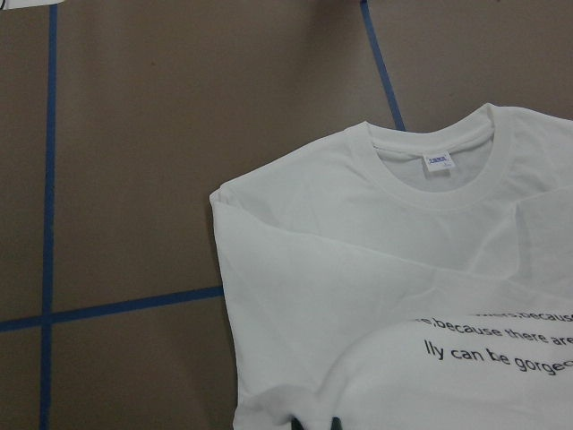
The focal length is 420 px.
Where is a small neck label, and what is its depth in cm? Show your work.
Pixel: (439, 161)
Edges: (426, 164), (451, 159)
Apparent size = √((451 - 426)² + (164 - 159)²) = 25 px
True size ≈ 3.0 cm
Distance = focal length · true size / apparent size = 420 · 3.0 / 25 = 50.4 cm
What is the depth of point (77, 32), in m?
0.52
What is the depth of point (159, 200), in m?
0.45
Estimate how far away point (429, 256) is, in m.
0.43
